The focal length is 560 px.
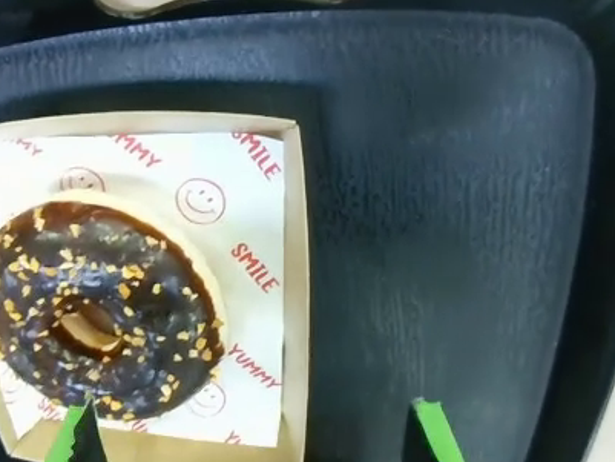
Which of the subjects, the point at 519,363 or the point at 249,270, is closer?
the point at 249,270

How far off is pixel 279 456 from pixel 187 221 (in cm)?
10.3

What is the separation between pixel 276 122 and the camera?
0.521 ft

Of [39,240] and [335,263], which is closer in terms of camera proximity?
[39,240]

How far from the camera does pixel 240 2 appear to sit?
16.7cm

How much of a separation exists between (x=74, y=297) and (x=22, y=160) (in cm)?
4.6

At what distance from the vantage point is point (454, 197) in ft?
0.63

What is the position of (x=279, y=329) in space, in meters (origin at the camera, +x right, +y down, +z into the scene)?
(-0.009, 0.033, 0.185)

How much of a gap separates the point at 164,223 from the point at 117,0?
76 millimetres

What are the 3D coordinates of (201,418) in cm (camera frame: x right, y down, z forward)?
(-4.0, 7.2, 20.3)

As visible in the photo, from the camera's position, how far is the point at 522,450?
9.35 inches

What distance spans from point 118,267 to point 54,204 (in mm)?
28

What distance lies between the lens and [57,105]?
0.18 metres

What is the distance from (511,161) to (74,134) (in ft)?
0.47

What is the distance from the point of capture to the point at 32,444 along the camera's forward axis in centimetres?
20.0

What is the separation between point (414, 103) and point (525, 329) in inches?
3.98

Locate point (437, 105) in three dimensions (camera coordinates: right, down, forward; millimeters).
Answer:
(44, -42, 181)

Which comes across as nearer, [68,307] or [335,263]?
[68,307]

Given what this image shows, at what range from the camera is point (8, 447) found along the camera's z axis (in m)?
0.20

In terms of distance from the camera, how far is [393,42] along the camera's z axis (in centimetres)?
17.4

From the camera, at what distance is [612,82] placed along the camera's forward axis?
0.17 meters
